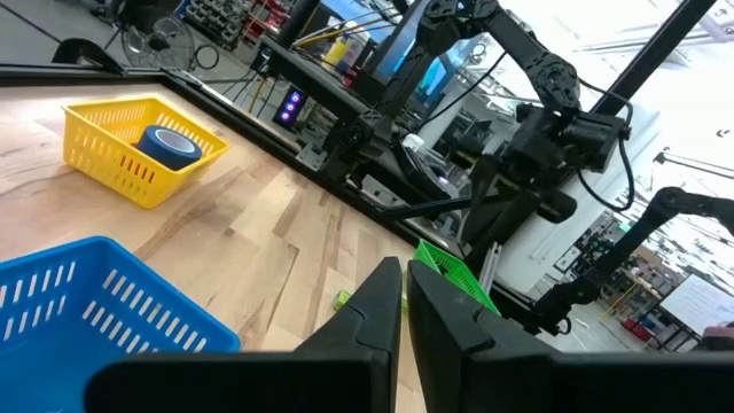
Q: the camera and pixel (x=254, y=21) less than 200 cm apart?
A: no
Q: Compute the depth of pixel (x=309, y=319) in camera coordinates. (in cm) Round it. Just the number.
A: 44
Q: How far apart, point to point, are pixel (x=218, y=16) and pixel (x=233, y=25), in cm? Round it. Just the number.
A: 15
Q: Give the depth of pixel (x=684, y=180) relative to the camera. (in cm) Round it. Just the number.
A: 372
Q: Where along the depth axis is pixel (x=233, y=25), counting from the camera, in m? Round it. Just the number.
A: 3.38
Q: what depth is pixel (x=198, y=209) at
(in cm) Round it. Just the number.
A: 49
